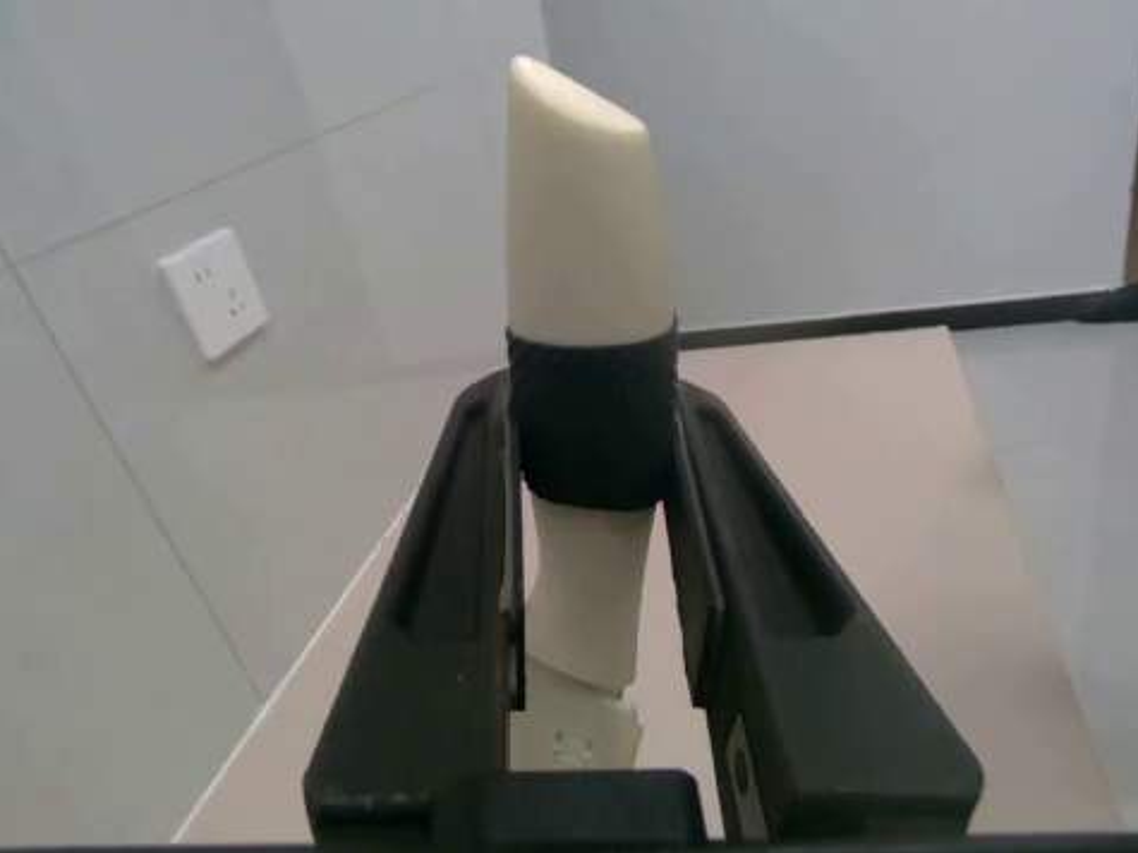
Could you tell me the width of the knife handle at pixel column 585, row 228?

2.2 cm

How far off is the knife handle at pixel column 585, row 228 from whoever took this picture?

9.5 cm

